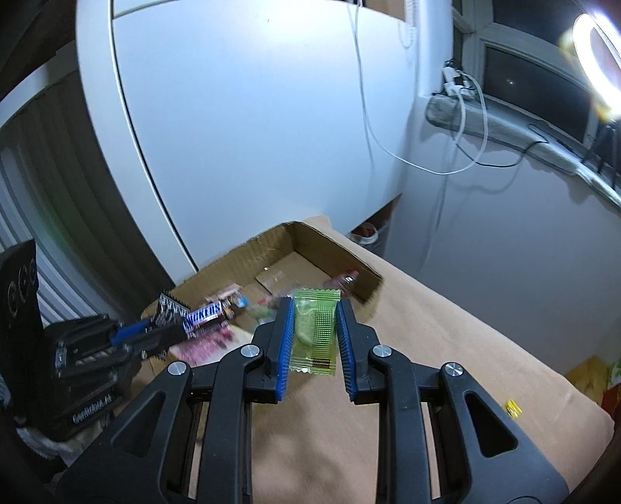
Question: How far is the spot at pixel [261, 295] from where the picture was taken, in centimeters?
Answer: 31.1cm

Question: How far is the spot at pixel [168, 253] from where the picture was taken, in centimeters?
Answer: 27.1cm

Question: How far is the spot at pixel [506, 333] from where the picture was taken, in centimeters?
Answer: 58.2cm

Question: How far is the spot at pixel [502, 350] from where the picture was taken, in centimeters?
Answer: 21.8cm

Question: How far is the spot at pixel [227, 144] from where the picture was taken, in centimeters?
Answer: 26.7cm

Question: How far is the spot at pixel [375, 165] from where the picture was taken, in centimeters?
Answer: 52.7cm

